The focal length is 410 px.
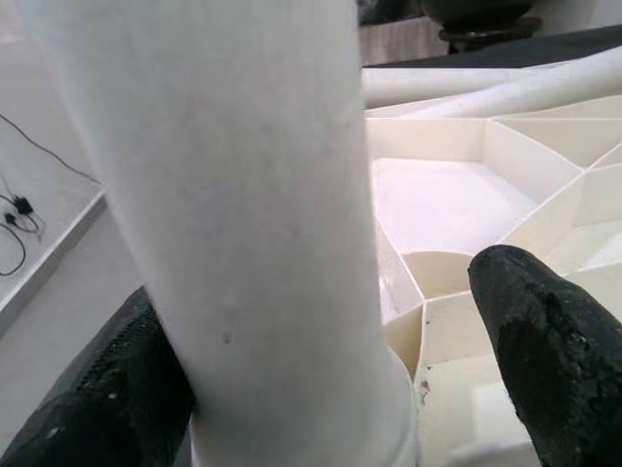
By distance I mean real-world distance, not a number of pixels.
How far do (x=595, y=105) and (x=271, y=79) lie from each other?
323 millimetres

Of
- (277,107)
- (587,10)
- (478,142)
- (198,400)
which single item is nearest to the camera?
(277,107)

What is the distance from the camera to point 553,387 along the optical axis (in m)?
0.068

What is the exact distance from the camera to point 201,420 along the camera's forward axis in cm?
7.5

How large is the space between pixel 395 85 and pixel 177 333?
0.330m

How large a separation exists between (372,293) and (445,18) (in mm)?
1107

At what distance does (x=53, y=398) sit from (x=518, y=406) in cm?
8.1

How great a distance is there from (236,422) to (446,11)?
1113 millimetres

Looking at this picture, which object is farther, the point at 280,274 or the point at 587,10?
the point at 587,10

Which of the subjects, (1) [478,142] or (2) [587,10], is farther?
(2) [587,10]

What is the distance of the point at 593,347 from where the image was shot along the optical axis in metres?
0.063

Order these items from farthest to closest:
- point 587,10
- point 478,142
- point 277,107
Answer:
point 587,10, point 478,142, point 277,107

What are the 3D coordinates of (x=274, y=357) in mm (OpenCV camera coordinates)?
(-5, 19, 61)

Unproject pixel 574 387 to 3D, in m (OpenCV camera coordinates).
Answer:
(0.043, 0.025, 0.064)

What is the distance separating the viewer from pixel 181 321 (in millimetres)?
63

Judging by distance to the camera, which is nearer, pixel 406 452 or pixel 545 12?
pixel 406 452

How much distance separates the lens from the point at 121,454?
61mm

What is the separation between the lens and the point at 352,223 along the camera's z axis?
6.1 centimetres

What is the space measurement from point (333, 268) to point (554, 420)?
4.6 centimetres

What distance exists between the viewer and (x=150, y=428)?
6.5 cm

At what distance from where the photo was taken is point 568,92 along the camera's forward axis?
30.4 cm

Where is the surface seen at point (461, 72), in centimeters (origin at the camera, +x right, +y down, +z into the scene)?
(13.2, -14.1, 34.8)

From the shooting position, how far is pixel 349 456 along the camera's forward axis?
0.073m
